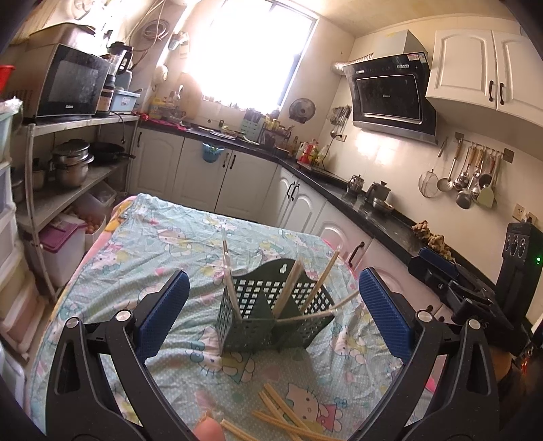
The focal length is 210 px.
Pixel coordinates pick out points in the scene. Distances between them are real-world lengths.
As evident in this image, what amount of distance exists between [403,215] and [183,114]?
207.3 centimetres

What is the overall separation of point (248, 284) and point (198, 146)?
1485mm

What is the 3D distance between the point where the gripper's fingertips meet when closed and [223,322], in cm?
21.0

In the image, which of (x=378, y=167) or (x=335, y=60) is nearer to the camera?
(x=378, y=167)

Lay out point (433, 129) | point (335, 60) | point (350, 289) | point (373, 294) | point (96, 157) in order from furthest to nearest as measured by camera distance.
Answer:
1. point (335, 60)
2. point (96, 157)
3. point (433, 129)
4. point (350, 289)
5. point (373, 294)

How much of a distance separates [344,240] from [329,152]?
143.2 cm

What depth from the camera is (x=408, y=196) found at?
3.759ft

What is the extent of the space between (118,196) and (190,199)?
0.66 metres

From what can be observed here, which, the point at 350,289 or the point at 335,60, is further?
the point at 335,60

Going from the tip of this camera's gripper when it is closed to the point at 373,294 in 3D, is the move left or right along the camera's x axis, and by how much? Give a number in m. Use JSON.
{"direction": "right", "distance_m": 0.055}

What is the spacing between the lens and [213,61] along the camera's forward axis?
1740 mm

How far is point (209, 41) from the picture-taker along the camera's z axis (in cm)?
161.2

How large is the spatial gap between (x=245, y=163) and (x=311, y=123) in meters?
1.05

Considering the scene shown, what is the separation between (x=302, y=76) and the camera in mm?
1979

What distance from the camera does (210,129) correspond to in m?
1.94

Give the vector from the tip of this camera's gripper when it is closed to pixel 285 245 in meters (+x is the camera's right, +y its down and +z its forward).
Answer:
(0.050, 0.063, 0.574)

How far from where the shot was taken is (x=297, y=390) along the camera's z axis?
0.25 m

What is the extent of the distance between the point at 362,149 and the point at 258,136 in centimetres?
109.0

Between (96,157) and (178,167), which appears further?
(178,167)

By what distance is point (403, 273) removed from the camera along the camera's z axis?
1.920 ft

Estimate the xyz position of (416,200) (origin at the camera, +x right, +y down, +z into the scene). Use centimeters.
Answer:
(91.7, -9.8, 108.3)

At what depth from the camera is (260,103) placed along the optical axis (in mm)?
2083

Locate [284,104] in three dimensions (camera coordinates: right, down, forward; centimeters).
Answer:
(14.5, -123.5, 207.4)

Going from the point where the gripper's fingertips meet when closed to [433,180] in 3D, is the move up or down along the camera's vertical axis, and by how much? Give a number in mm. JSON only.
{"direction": "up", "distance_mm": 245}

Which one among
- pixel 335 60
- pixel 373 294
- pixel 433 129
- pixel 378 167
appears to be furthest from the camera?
pixel 335 60

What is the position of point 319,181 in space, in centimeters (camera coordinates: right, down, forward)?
(29.0, -20.9, 123.1)

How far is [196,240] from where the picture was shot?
54.7cm
